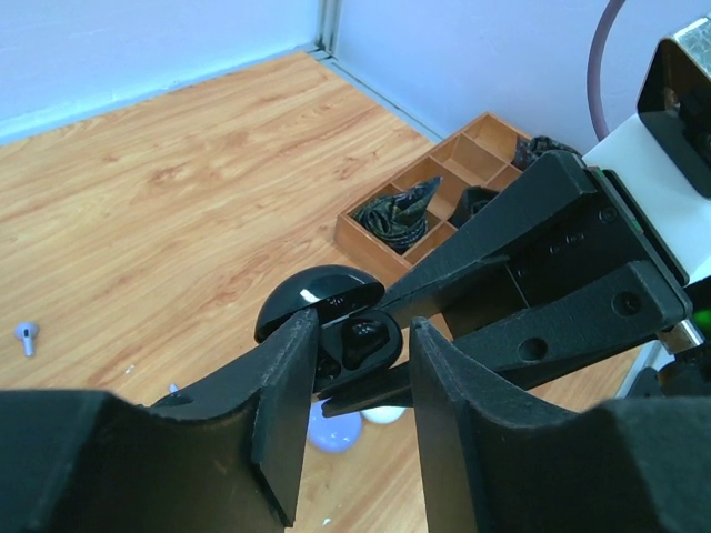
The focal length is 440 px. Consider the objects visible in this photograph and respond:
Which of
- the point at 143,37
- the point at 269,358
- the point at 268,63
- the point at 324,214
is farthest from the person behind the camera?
the point at 268,63

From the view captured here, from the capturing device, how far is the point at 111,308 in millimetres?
422

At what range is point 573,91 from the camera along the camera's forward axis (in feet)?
1.931

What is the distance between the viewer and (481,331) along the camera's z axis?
0.512 feet

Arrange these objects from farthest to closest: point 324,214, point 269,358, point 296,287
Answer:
1. point 324,214
2. point 296,287
3. point 269,358

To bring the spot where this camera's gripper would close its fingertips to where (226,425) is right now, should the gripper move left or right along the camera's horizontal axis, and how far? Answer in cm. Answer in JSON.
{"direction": "left", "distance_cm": 1.7}

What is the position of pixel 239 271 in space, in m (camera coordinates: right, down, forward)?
(-0.135, 0.001, 0.475)

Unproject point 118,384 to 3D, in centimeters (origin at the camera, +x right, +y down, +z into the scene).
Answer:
(-21.6, 10.1, 38.0)

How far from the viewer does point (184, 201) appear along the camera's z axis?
51.9 cm

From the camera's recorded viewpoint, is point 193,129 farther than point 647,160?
Yes

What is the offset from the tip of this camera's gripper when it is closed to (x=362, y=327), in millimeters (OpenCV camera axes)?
(1, 1, 2)

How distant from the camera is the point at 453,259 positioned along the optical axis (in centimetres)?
16.7

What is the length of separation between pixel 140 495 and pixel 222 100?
0.695m

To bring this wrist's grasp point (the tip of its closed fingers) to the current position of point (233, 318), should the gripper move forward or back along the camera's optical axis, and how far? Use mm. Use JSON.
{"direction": "forward", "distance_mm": 291}

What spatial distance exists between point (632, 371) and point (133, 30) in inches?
29.96

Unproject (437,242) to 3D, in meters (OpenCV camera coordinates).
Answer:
(0.091, -0.034, 0.531)

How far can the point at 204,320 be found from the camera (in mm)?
433

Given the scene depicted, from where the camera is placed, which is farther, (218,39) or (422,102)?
(422,102)

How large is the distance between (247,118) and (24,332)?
0.400 metres

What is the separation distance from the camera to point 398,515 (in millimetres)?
359

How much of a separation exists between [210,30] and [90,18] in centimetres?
17.5

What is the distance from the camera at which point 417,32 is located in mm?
707

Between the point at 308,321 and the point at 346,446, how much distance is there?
27.1 cm

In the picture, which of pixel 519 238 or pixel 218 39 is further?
pixel 218 39

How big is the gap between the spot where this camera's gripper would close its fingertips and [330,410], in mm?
40

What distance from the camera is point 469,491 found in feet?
0.203

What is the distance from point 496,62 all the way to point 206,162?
0.446 meters
